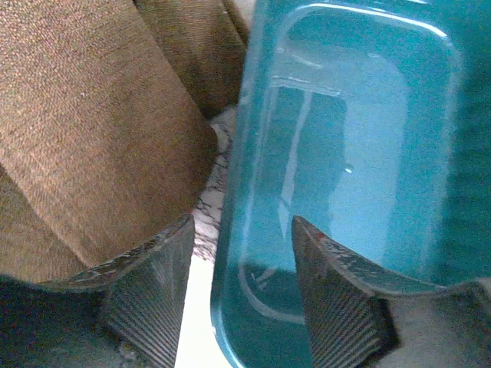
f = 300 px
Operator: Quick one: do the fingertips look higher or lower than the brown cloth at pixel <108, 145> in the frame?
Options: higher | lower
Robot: lower
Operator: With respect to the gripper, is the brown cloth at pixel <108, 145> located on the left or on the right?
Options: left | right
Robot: left
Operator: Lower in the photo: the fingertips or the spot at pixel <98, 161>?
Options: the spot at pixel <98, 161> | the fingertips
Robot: the fingertips
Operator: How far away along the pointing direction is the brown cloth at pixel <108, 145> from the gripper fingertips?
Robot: 0.5 centimeters.
